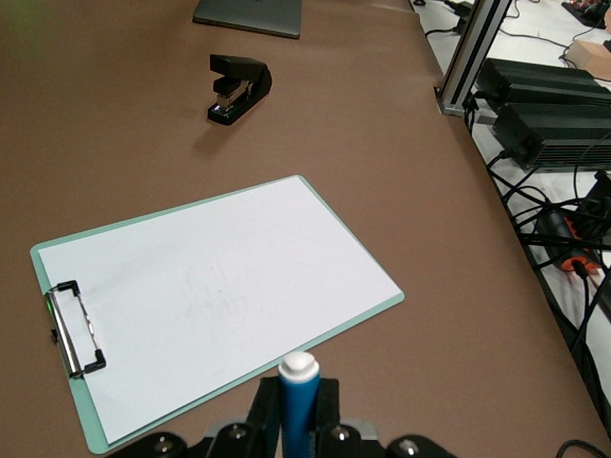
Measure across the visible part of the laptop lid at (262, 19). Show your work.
Physical span ≈ 22.4 cm
Opposite edges: (193, 19), (300, 19)
Span in pixels = 300 − 193 = 107 px
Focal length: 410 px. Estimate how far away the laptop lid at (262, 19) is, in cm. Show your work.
Depth = focal length × physical span / span in pixels = 410 × 22.4 / 107 = 85.8 cm
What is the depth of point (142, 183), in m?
0.481
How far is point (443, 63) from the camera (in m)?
0.906
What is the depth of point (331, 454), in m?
0.107
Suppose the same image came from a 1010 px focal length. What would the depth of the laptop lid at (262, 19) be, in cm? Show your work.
Depth = focal length × physical span / span in pixels = 1010 × 22.4 / 107 = 211.4 cm
